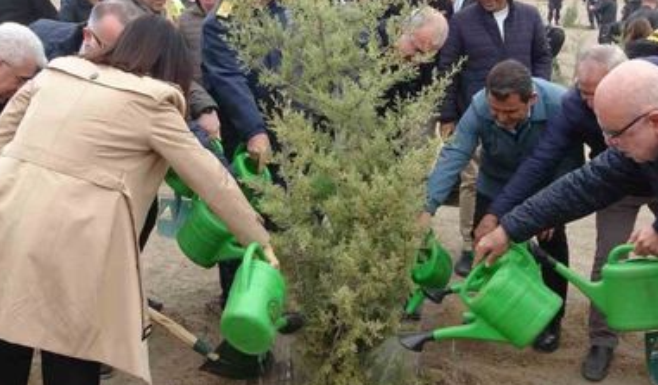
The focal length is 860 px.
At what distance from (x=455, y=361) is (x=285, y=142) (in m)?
1.50

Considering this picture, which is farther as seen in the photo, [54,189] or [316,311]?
[316,311]

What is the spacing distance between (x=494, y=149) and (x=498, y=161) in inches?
4.1

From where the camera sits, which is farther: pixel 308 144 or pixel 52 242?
pixel 308 144

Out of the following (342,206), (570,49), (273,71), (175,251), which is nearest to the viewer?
(342,206)

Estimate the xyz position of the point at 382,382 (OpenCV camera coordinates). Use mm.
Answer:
(204, 723, 3269)

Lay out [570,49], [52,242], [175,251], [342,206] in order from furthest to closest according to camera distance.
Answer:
[570,49]
[175,251]
[342,206]
[52,242]

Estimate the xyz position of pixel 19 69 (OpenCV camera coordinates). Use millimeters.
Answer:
(-1097, -435, 3114)

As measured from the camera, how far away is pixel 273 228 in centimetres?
398

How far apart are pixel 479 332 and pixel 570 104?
1257 millimetres

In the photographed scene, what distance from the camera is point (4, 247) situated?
8.35ft

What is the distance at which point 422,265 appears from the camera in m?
3.53

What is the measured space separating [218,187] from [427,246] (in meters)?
1.11

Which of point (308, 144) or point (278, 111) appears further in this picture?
point (278, 111)

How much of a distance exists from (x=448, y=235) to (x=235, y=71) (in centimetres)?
253

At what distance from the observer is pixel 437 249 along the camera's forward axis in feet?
11.7

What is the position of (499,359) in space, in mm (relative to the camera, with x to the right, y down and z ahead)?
(848, 831, 4237)

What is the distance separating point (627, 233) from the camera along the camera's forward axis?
158 inches

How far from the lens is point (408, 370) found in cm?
335

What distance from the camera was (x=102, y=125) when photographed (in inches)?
100

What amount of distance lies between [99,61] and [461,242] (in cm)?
370

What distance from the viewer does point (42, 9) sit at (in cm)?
580

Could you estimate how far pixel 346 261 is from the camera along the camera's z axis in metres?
2.99
